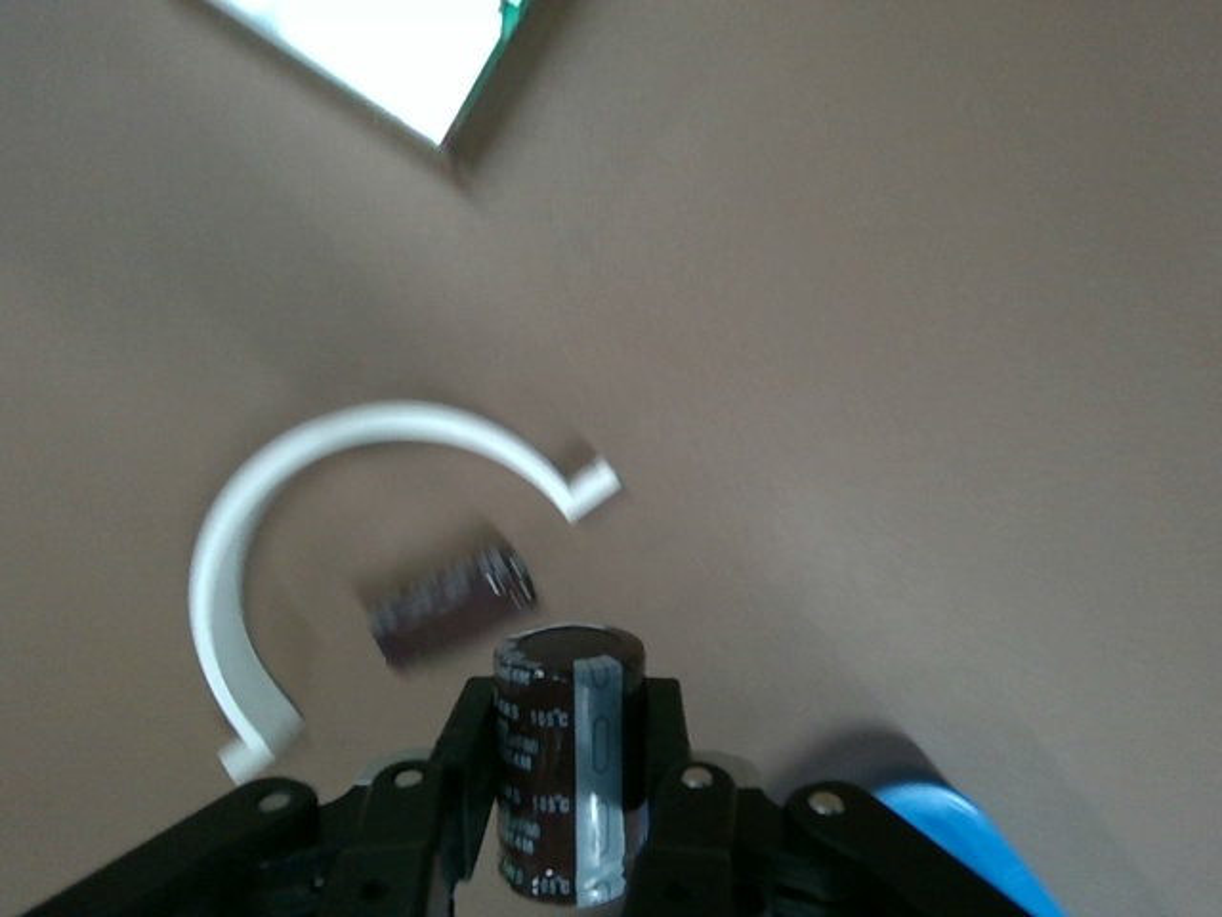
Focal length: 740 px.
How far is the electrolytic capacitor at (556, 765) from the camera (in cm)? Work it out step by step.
Real size ≈ 2.4 cm
Endpoints: (501, 765), (627, 765)
Size in the image = 627 - 501 = 126 px
Distance = focal length × real size / size in the image = 740 × 2.4 / 126 = 14.1 cm
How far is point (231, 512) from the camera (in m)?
0.283
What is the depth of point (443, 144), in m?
0.257
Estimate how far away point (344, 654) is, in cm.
31.8
